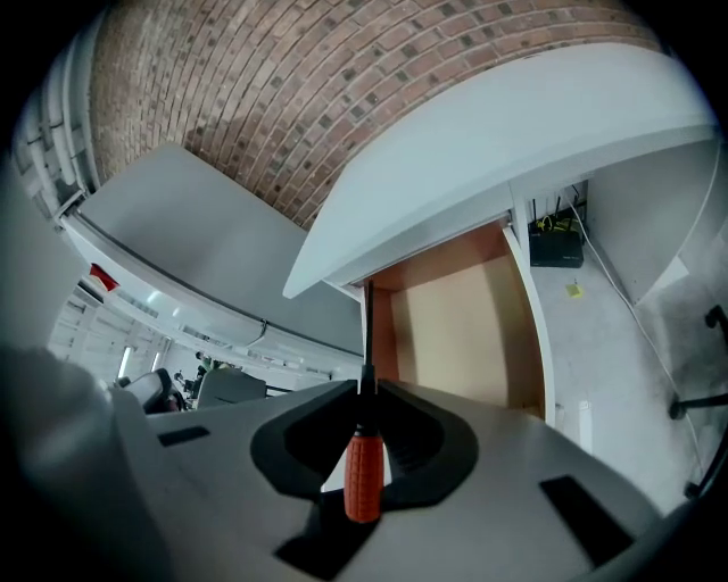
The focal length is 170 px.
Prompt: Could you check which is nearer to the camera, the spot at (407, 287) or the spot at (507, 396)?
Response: The spot at (507, 396)

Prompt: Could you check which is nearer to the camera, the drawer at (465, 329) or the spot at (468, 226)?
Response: The spot at (468, 226)

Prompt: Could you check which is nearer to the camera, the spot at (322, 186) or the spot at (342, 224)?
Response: The spot at (342, 224)

